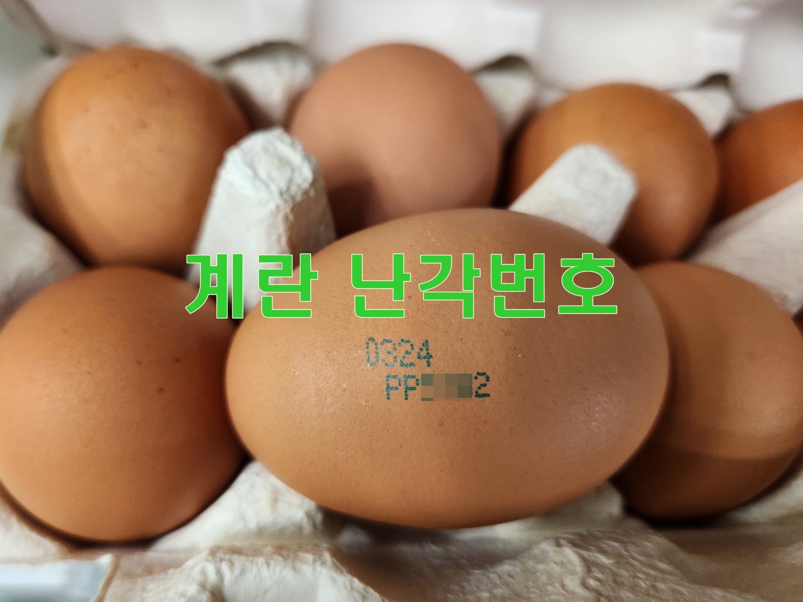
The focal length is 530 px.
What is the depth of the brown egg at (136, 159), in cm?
11.3
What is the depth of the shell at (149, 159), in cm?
11.3
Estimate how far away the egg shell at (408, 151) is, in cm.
11.5
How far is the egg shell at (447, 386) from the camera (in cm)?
7.7
